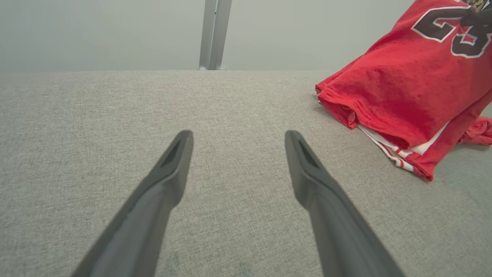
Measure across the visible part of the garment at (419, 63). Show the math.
True size ~ 14.6 cm
Opposite edges: (385, 35), (479, 114)
Apparent size = sqrt((479 - 385)**2 + (114 - 35)**2) = 123 px
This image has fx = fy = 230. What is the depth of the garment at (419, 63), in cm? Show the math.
Depth = focal length * true size / apparent size = 230 * 14.6 / 123 = 27.3 cm
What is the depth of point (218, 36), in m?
0.661
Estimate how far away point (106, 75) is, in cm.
32.9
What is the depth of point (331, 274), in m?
0.061
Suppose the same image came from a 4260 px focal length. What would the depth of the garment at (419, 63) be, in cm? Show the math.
Depth = focal length * true size / apparent size = 4260 * 14.6 / 123 = 505.7 cm
